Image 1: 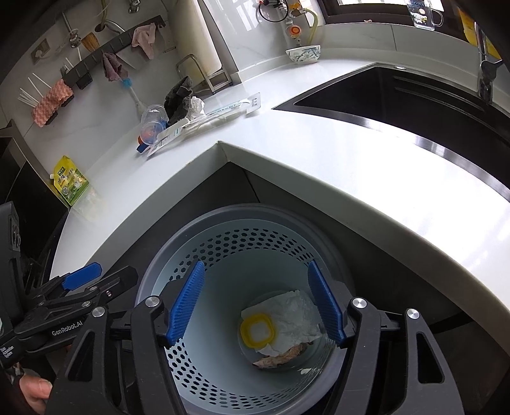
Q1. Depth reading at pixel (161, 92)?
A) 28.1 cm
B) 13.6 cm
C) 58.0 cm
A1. C

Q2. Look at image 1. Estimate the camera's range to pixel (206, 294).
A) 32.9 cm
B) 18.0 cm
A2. A

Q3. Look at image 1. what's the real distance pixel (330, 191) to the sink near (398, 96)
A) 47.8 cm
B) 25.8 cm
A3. A

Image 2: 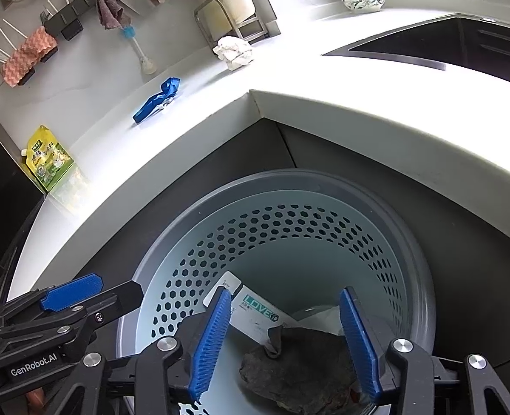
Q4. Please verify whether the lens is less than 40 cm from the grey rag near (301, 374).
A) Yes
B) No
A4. A

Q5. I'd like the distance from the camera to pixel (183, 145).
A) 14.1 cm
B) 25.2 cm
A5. B

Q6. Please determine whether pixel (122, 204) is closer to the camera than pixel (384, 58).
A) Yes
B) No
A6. B

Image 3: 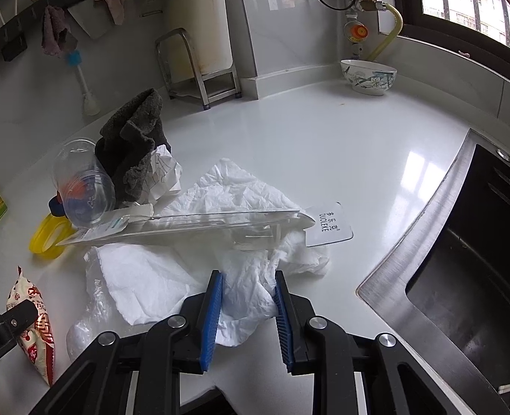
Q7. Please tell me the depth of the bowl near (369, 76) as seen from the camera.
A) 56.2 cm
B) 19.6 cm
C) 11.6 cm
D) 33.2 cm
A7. D

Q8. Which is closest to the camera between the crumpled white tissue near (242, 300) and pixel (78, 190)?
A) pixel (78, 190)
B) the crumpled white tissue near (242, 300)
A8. B

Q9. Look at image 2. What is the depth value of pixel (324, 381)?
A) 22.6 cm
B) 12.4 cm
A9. A

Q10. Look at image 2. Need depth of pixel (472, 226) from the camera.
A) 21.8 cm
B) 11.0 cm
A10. B

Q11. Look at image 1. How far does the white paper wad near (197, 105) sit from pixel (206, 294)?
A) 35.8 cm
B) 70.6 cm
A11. A

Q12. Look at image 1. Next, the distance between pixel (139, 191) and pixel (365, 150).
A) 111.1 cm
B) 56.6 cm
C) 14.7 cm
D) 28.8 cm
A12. D

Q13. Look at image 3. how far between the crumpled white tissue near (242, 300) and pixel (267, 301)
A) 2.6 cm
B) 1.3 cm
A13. B

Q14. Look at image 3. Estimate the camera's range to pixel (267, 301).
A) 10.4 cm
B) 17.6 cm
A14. A

